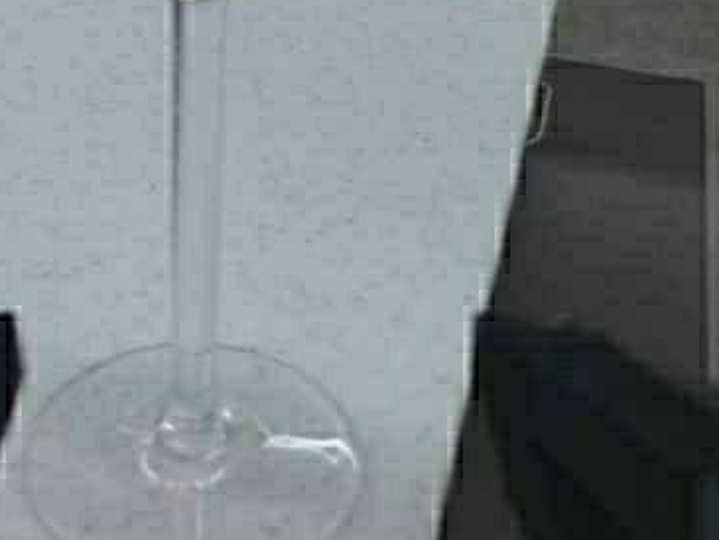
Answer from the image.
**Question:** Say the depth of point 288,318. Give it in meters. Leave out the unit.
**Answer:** 0.305

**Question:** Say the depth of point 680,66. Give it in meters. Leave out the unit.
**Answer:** 2.435

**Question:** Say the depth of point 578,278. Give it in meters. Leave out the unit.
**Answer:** 1.854

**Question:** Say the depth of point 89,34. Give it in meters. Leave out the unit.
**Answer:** 0.427

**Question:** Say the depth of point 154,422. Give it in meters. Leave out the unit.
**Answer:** 0.271

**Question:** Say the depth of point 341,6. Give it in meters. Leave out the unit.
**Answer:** 0.456

